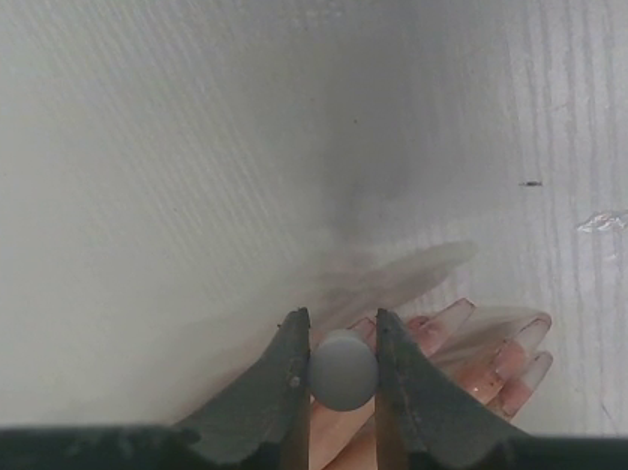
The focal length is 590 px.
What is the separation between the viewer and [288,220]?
0.552ft

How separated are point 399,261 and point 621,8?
8.4 centimetres

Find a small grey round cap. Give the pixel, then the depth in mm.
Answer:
(342, 370), 122 mm

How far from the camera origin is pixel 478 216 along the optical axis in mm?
155

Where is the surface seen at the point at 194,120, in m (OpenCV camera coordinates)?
(-0.031, -0.030, 0.155)

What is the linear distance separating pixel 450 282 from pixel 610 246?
0.045 meters

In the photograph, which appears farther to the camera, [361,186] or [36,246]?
[36,246]

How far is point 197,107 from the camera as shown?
152 mm

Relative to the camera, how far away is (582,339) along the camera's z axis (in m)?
0.173

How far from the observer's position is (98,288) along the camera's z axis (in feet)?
0.660

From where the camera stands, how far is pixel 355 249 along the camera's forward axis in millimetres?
169

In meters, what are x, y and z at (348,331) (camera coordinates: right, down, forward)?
(0.008, 0.022, 0.132)

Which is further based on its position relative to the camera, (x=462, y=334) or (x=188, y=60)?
(x=462, y=334)

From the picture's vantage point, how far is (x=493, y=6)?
0.405ft

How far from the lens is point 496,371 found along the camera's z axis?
0.170 meters

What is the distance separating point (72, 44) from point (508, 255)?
126 millimetres

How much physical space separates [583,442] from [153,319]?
0.188 metres

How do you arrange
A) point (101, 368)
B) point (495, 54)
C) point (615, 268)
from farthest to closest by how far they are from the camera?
point (101, 368) → point (615, 268) → point (495, 54)
